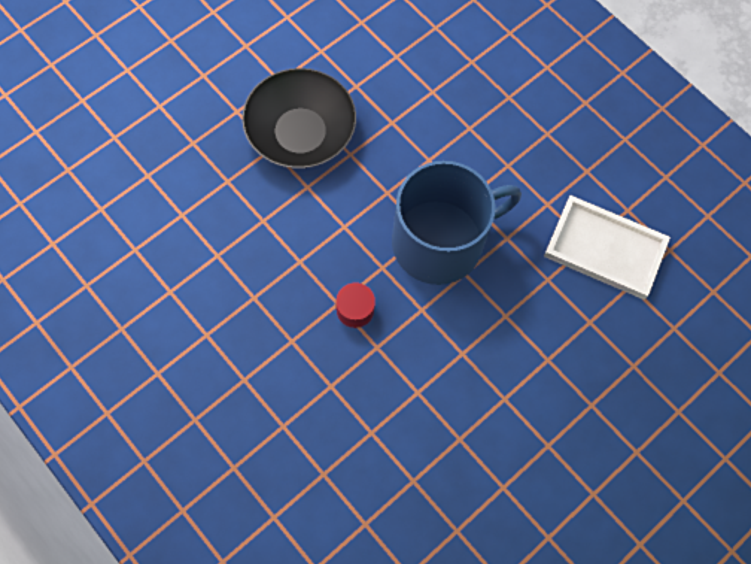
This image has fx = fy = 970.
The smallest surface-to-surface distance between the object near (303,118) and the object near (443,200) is 8.2 cm.
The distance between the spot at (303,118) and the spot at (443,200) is 17.0 cm.
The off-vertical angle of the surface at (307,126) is 90 degrees.
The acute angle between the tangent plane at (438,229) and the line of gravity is 90 degrees.
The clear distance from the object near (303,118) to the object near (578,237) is 22.1 cm.
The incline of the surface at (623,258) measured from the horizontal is 0 degrees.
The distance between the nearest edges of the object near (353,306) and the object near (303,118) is 12.6 cm.
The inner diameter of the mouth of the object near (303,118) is 11.1 cm.
